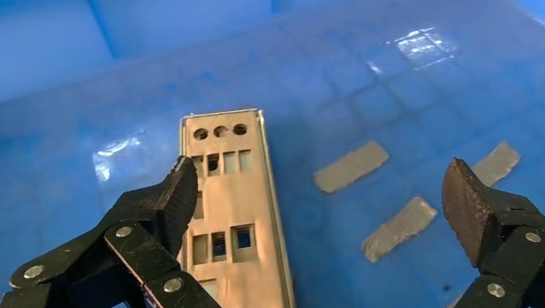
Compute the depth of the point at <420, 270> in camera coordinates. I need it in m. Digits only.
0.203
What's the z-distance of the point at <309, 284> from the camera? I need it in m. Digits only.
0.203
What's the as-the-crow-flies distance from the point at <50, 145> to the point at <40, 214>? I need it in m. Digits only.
0.053
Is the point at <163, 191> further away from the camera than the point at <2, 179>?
no
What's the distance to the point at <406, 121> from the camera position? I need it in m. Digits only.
0.266
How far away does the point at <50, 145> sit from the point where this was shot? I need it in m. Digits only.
0.267
